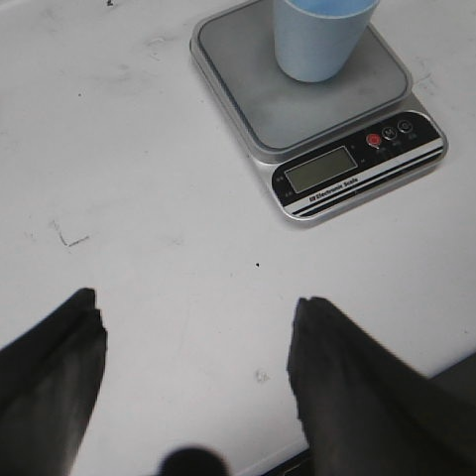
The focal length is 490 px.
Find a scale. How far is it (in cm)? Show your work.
Position in the image: (334, 143)
Edge pixels: (242, 137), (392, 52)
Size in the image = sqrt((392 - 242)**2 + (137 - 52)**2) = 172 px
Actual size ~ 14.5 cm
Depth = focal length * actual size / size in the image = 490 * 14.5 / 172 = 41.3 cm
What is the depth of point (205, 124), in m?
0.425
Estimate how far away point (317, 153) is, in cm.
38.5
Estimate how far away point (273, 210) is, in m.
0.390
